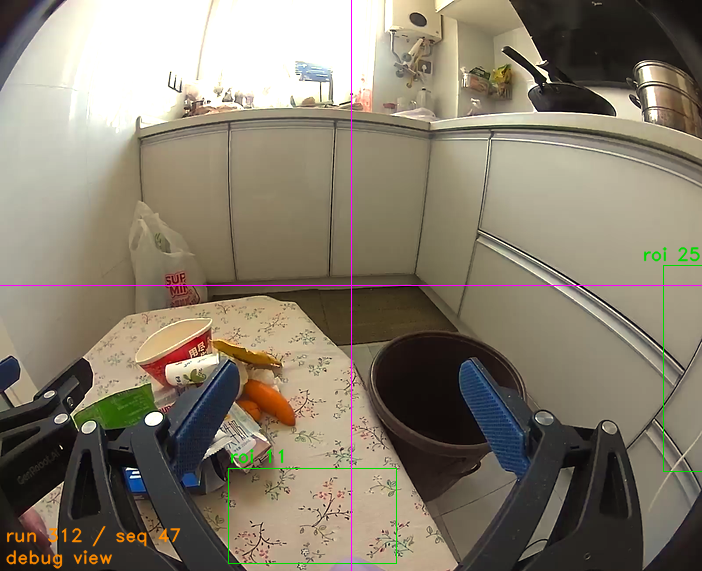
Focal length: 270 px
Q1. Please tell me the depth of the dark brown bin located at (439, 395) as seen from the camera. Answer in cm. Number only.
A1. 53.3

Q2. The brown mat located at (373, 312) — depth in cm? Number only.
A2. 110.8

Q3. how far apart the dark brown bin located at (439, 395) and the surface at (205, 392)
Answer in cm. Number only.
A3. 55.2

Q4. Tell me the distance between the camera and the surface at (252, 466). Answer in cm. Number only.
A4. 26.2

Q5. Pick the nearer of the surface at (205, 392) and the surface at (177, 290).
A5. surface at (205, 392)

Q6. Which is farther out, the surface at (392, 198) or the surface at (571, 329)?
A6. surface at (392, 198)

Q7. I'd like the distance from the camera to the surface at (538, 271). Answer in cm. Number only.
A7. 56.1

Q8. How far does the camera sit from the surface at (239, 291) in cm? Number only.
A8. 113.5

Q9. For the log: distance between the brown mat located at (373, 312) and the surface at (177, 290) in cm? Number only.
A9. 78.2

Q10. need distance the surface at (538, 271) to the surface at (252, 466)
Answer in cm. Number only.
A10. 71.1

